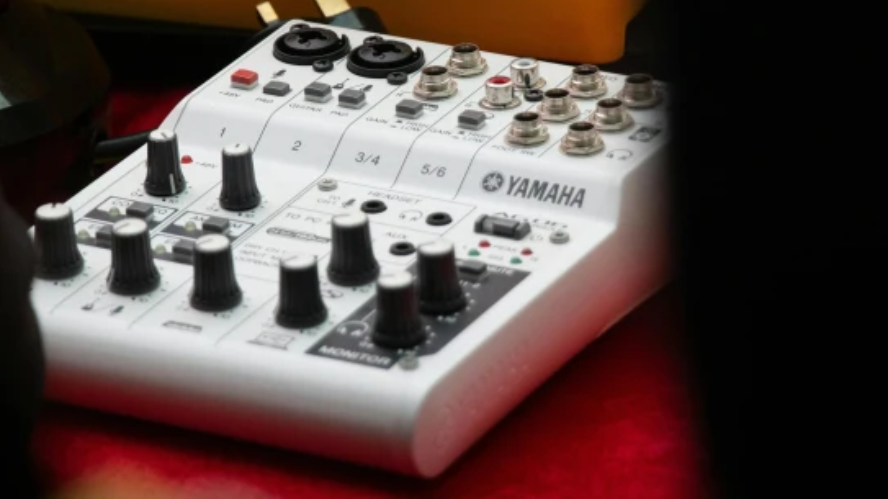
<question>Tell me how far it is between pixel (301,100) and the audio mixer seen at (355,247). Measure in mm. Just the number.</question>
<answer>110</answer>
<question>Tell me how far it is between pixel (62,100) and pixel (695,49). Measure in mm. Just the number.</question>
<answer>486</answer>
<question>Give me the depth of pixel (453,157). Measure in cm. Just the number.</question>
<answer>93</answer>
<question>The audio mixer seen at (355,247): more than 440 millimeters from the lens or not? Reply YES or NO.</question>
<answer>YES</answer>
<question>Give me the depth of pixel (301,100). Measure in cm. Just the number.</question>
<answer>98</answer>
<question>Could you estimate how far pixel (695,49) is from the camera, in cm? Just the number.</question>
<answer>56</answer>
